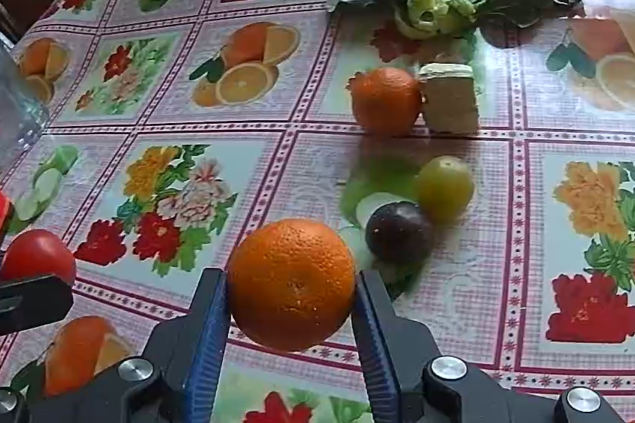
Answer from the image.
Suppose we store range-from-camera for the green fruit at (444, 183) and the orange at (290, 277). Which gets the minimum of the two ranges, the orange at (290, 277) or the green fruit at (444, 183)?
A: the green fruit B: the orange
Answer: B: the orange
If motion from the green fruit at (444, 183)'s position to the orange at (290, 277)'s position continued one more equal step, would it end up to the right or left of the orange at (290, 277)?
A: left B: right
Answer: A: left
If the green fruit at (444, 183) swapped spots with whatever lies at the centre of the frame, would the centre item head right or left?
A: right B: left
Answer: A: right
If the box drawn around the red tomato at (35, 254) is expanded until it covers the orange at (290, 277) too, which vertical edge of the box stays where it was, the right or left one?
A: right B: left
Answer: B: left
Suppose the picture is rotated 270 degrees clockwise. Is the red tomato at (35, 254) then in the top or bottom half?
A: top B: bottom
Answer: B: bottom
